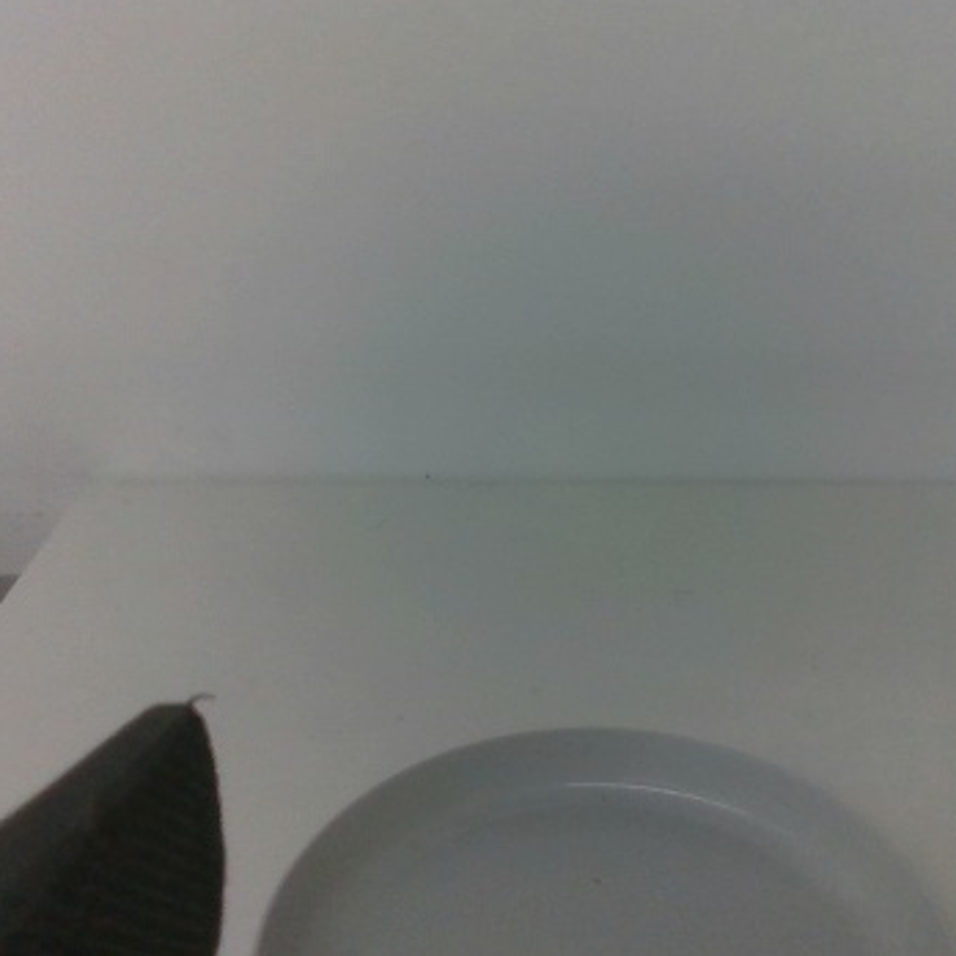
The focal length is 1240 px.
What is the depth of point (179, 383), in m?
0.632
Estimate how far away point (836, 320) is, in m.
0.629
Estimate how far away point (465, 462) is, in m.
0.655
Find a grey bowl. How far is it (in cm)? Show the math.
Pixel: (600, 850)
Endpoints: (311, 843), (885, 843)
Size in the image = 885 - 311 = 574 px
Real size ≈ 17.0 cm
Depth = focal length · real size / size in the image = 1240 · 17.0 / 574 = 36.7 cm
